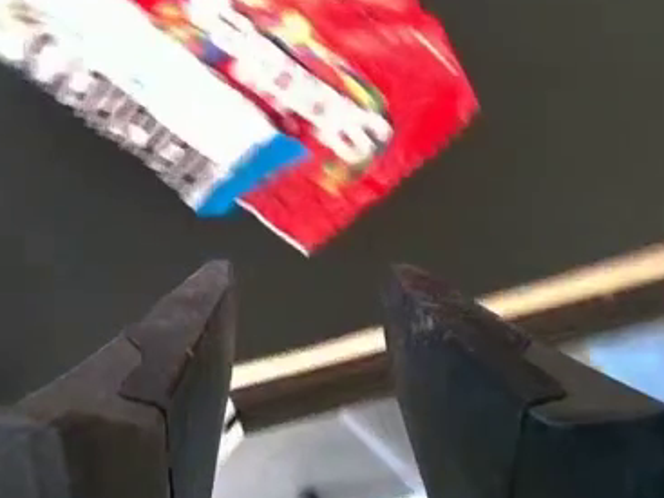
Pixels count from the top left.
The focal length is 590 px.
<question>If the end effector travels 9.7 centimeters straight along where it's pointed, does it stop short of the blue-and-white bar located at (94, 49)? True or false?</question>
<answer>false</answer>
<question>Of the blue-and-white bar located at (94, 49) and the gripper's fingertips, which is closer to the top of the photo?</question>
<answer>The blue-and-white bar located at (94, 49) is closer to the top edge than the gripper's fingertips.</answer>
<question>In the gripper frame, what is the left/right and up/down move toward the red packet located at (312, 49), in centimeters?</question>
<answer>The sideways and vertical offset from the gripper's axis to the red packet located at (312, 49) is 0.2 centimeters to the right and 3.9 centimeters up.</answer>
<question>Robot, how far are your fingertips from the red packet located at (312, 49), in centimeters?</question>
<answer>Close to 6.0 centimeters.</answer>
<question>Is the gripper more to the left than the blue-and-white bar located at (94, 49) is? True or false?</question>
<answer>false</answer>
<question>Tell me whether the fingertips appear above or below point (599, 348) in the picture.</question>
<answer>In the picture, the fingertips are above point (599, 348).</answer>
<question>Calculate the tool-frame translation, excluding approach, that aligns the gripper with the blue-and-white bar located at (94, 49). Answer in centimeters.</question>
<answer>The gripper should go 4.9 centimeters to the left and 4.0 centimeters up.</answer>
